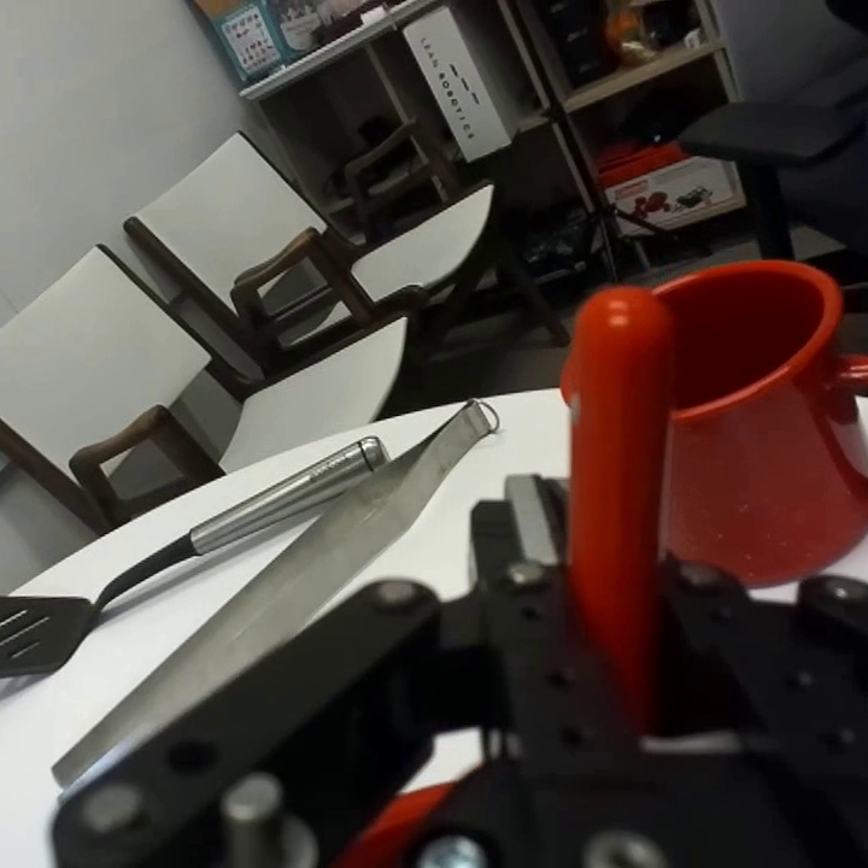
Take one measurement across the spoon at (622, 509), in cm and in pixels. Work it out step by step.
Actual span ≈ 1.2 cm
Edge pixels: (568, 509), (661, 509)
Span in the image = 661 - 568 = 93 px
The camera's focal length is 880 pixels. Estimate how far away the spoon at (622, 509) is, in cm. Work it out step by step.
Depth = focal length * actual span / span in the image = 880 * 1.2 / 93 = 11.4 cm
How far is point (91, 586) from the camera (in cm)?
58.5
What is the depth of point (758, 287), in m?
0.311
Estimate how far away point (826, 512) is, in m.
0.282
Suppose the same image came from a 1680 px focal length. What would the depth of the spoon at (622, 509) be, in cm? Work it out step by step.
Depth = focal length * actual span / span in the image = 1680 * 1.2 / 93 = 21.7 cm
